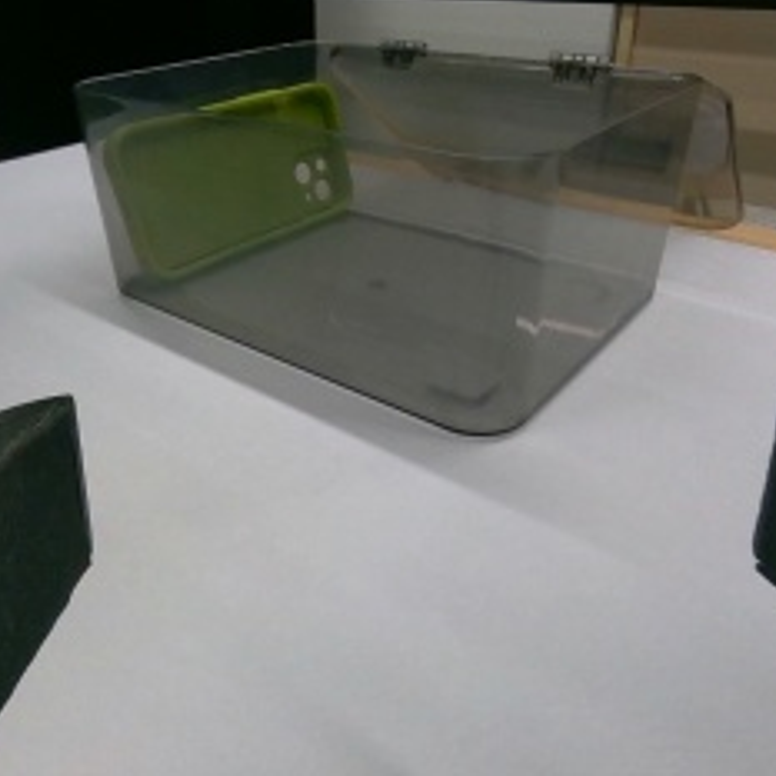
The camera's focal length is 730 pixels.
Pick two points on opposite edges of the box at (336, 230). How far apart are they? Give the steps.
True span ≈ 25.4 cm
Edges: (104, 212), (662, 257)
Span in pixels = √((662 - 104)² + (257 - 212)²) = 560 px
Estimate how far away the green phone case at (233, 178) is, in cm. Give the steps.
True span ≈ 5.3 cm
Edges: (212, 104), (252, 245)
Span in pixels = √((252 - 212)² + (245 - 104)²) = 147 px
Distance = focal length × true span / span in pixels = 730 × 5.3 / 147 = 26.3 cm
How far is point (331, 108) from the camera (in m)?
0.423
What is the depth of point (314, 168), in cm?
24.3
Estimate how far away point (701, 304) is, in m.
0.340
